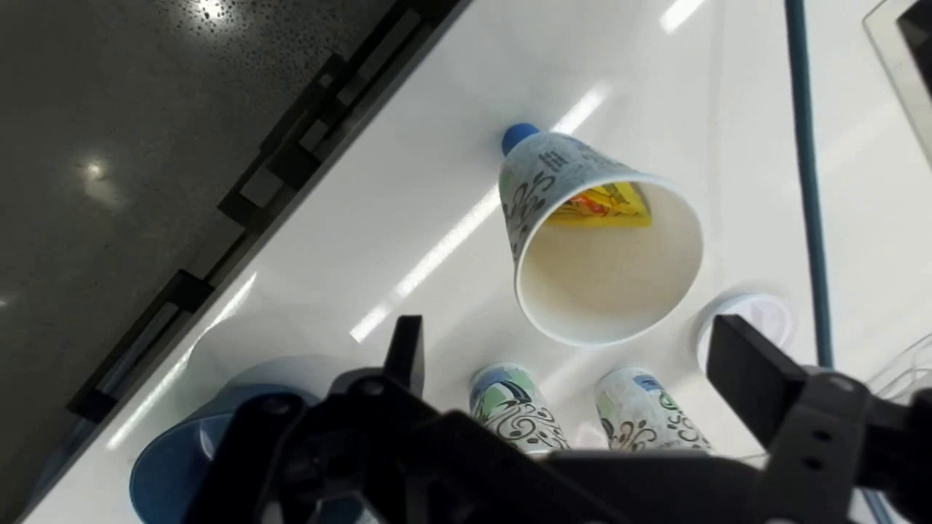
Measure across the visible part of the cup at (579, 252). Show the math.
Physical size: about 8.4 cm
Edge pixels: (544, 333), (619, 163)
Apparent size = sqrt((619 - 544)^2 + (333 - 163)^2) = 186 px
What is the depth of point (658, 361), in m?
0.501
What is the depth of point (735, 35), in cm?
35.6
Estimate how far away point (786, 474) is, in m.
0.081
